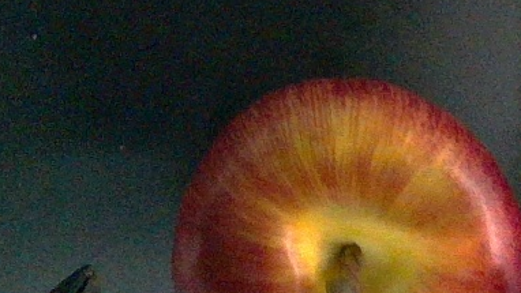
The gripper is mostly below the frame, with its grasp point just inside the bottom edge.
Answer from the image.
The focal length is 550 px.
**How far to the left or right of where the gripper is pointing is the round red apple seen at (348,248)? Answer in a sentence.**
For the fingers to line up with the round red apple seen at (348,248), the hand should shift 5 millimetres to the right.

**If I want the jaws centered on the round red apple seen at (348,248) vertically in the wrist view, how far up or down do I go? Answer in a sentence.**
The up/down offset of the round red apple seen at (348,248) from the tool axis, in the gripper's own frame, is 6 millimetres up.

